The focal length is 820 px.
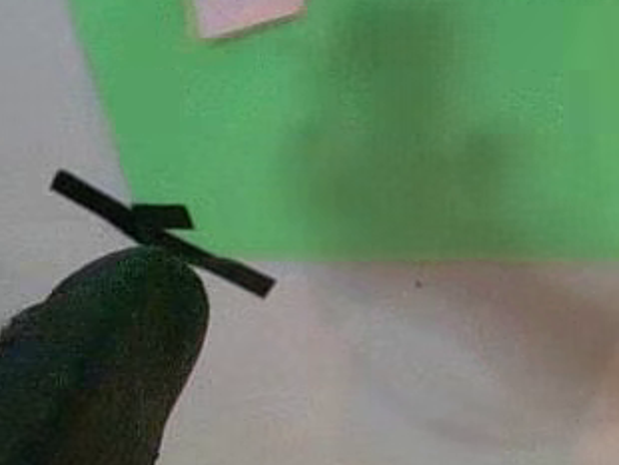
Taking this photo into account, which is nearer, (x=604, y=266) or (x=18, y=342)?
(x=18, y=342)

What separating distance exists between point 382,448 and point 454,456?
49 millimetres

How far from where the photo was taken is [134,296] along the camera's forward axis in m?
0.086

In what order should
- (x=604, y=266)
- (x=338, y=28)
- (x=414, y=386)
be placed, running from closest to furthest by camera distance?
(x=338, y=28) < (x=604, y=266) < (x=414, y=386)

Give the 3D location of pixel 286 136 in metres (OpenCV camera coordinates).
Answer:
(-0.010, -0.044, 0.376)

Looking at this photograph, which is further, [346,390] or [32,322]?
[346,390]

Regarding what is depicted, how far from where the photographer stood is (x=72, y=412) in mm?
70

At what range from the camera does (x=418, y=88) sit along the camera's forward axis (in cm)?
35.0

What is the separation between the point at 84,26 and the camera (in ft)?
1.148

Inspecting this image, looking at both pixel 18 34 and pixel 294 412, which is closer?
pixel 18 34

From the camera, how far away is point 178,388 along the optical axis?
98 mm

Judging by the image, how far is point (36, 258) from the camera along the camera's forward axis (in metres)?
0.456

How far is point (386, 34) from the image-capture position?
1.098ft

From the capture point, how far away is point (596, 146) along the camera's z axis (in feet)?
1.172

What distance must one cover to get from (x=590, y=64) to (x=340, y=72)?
10.6 cm

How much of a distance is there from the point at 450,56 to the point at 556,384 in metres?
0.236

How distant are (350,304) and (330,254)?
40mm

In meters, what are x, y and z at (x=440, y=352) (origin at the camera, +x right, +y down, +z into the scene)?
(0.077, 0.071, 0.471)

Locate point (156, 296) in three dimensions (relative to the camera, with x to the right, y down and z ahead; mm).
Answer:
(-17, 7, 91)

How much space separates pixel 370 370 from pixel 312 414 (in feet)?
0.199

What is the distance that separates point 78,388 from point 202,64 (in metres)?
0.298

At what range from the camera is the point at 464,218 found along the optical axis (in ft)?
1.301

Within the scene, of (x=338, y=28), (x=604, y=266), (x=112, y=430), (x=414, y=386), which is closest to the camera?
(x=112, y=430)
